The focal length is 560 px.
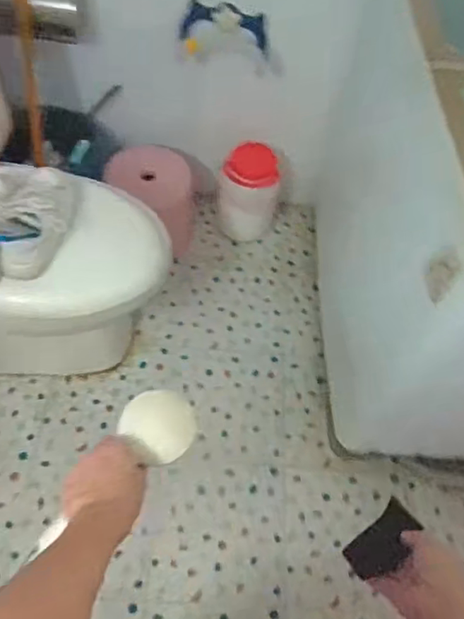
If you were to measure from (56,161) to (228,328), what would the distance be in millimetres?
679

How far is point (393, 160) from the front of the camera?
1.489m

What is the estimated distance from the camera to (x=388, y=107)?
56.45 inches

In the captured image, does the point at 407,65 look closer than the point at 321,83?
Yes

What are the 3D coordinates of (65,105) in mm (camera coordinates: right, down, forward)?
(-445, -545, 1478)

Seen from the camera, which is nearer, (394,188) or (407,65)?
(407,65)

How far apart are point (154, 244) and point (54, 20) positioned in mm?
532

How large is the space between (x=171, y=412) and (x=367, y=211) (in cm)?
112.6

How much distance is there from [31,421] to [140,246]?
535 mm

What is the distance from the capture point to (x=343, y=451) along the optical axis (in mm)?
1406

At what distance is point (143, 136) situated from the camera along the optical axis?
61.27 inches

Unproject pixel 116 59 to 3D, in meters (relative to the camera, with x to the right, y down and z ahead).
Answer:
(-0.307, -0.663, 1.455)

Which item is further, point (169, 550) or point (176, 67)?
point (176, 67)

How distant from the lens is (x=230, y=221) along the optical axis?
166.5cm

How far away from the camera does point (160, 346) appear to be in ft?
5.038

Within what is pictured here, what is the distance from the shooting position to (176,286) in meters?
1.621

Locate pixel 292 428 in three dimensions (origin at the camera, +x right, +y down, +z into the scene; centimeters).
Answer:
(15.4, 30.3, 145.3)

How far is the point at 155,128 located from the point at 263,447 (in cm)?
90.5

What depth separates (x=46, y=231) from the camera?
102.7 cm

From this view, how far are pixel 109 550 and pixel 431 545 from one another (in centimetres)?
106.9

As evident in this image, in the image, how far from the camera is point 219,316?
1.608m
